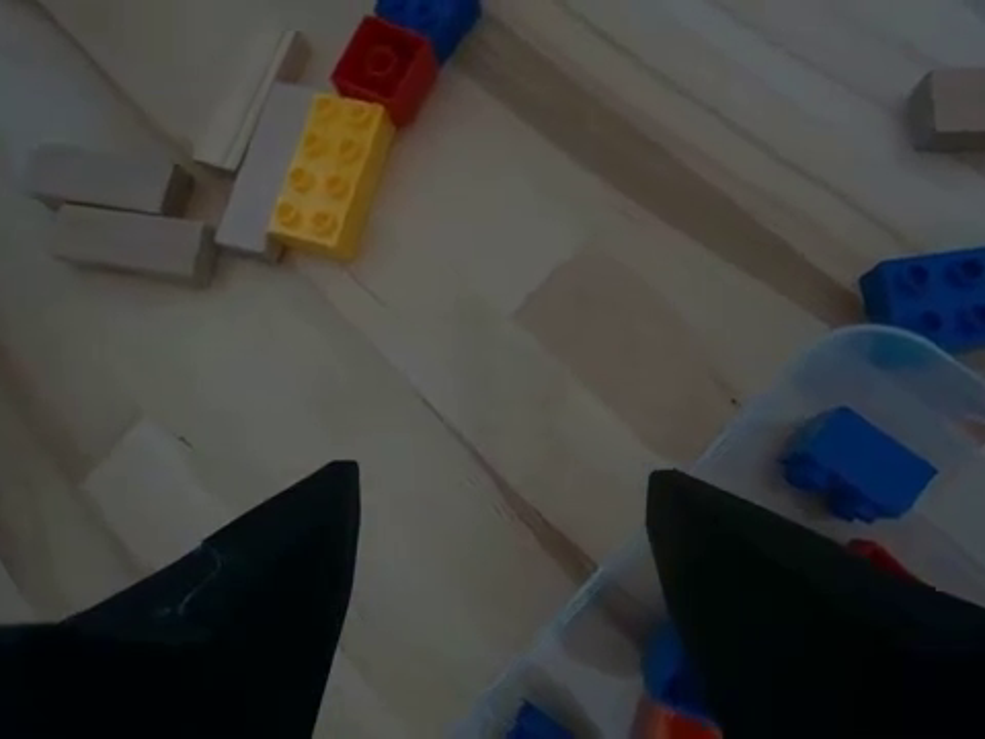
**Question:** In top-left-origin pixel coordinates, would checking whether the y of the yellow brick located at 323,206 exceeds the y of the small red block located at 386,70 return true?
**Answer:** yes

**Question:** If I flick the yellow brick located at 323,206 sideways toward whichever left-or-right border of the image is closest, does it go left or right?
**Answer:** left

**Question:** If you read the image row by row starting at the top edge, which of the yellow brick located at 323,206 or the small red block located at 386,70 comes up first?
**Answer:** the small red block

